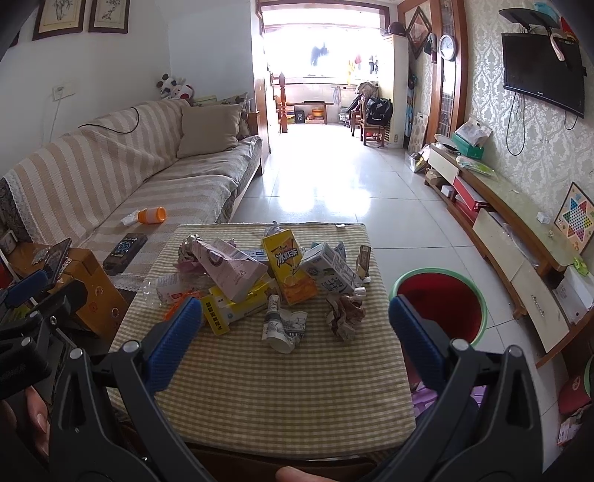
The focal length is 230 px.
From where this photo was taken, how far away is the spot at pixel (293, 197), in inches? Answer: about 66.9 inches
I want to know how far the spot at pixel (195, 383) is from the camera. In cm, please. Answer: about 27.6 centimeters
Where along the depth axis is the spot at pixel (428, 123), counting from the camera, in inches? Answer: about 85.1 inches
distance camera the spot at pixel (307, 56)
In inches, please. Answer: about 131.3 inches
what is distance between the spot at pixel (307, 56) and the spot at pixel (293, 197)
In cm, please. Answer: about 346.3 centimeters
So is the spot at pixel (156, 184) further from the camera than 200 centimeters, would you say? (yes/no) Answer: no
